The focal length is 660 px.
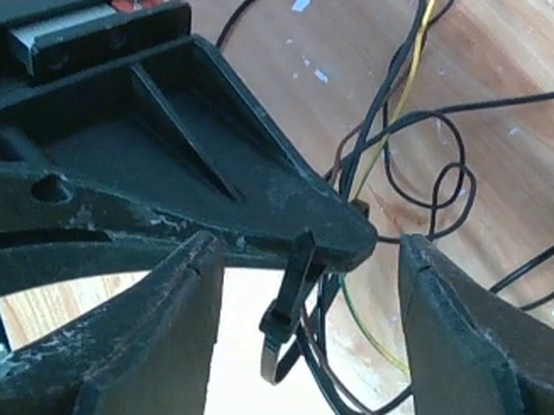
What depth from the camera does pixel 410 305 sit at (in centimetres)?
13.3

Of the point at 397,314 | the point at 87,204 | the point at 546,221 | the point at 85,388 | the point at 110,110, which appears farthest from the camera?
the point at 397,314

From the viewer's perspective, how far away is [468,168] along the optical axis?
0.798ft

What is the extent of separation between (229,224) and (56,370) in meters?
0.090

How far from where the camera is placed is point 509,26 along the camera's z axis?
0.246 meters

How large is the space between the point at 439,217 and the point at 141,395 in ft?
0.586

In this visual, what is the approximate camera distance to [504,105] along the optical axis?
0.790 ft

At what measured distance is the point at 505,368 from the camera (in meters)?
0.075

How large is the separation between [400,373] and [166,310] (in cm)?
15.9

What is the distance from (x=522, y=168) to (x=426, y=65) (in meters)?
0.059

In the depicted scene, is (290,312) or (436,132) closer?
(290,312)

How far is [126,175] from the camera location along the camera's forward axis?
0.558 feet

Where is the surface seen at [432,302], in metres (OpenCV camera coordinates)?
(0.026, 0.015, 0.108)

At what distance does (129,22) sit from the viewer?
176 mm

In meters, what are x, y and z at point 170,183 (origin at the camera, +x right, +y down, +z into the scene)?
(-0.027, -0.006, 0.171)

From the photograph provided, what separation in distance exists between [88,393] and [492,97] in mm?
212

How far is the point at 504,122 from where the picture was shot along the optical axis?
239 mm

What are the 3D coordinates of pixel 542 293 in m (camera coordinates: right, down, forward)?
(0.090, 0.029, 0.221)

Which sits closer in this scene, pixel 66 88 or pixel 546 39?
pixel 66 88

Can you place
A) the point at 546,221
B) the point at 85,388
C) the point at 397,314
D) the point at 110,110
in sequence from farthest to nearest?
the point at 397,314 → the point at 546,221 → the point at 110,110 → the point at 85,388

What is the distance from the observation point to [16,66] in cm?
16.7

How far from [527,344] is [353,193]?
0.603 ft
